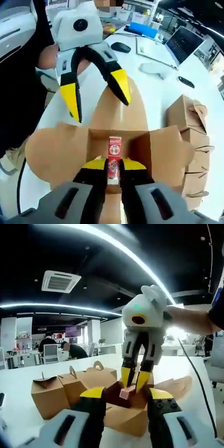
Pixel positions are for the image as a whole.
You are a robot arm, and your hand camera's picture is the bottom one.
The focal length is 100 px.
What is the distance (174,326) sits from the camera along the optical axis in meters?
0.237

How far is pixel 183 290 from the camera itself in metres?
2.405

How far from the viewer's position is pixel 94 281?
2.465m

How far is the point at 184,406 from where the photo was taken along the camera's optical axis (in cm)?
15.6

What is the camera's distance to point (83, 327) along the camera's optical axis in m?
5.901

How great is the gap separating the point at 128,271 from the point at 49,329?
5447 mm

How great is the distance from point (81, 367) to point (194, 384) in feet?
2.340

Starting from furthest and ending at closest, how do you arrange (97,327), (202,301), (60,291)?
(97,327) > (202,301) > (60,291)

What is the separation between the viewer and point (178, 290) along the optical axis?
2.541m

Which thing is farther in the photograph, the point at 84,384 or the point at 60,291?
the point at 60,291

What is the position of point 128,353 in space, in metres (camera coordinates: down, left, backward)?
(0.036, -0.033, -0.200)

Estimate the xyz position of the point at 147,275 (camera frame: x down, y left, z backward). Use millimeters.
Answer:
(-1710, -908, -2238)

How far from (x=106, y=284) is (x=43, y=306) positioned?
2817mm

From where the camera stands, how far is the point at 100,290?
2.979 meters

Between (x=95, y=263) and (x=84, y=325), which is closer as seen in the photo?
(x=95, y=263)

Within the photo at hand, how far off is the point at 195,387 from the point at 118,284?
3.080 metres

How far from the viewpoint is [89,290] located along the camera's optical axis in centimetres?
290.3
